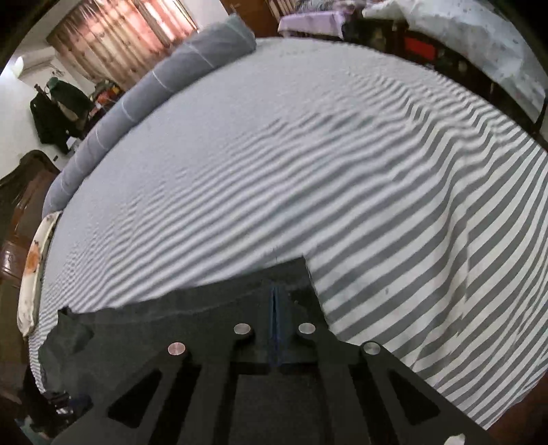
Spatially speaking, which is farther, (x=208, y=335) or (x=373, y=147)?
(x=373, y=147)

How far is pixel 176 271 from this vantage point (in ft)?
0.650

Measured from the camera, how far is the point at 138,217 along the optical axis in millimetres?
279

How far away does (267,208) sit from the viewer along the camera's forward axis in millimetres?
195

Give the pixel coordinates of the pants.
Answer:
(206,319)

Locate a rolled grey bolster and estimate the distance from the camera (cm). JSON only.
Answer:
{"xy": [144, 92], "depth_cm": 60.7}

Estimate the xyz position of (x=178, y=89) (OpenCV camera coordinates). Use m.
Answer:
(-0.380, -0.591, 0.655)

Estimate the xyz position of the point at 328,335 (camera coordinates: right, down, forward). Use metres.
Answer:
(0.023, 0.041, 0.074)

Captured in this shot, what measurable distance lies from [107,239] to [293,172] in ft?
1.134

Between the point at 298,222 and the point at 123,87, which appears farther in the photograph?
the point at 123,87

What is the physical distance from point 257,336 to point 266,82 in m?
0.460

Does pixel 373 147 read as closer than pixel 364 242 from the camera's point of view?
No

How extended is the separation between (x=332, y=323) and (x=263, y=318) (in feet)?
0.215

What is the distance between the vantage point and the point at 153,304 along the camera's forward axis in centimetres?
18.8

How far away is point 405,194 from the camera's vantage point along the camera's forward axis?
151 mm

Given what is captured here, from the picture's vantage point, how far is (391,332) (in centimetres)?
11.1

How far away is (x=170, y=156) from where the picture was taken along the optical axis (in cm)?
33.4

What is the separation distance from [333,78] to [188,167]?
0.952 feet

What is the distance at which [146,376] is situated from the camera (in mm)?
49
